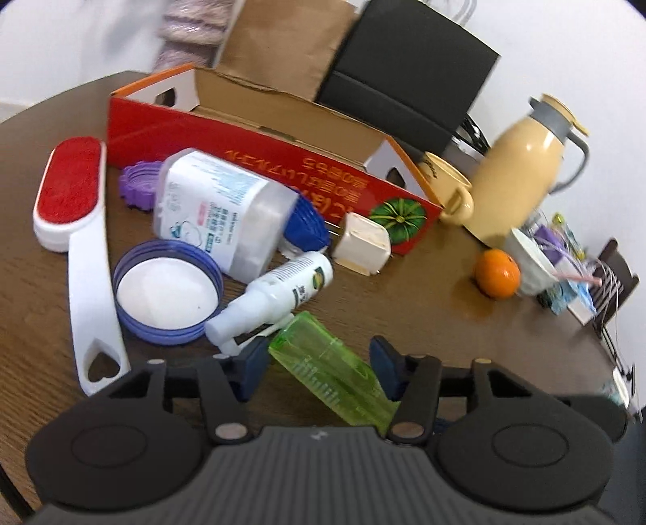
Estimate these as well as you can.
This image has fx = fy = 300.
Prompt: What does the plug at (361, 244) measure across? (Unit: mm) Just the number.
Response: 45

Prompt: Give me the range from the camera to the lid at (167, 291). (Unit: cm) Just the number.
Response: 16.5

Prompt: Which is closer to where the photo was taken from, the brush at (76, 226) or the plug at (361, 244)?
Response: brush

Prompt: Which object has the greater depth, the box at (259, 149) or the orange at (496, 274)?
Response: orange

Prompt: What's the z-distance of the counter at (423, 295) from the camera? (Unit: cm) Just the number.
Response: 28.8

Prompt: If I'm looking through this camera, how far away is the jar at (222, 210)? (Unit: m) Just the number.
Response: 0.159

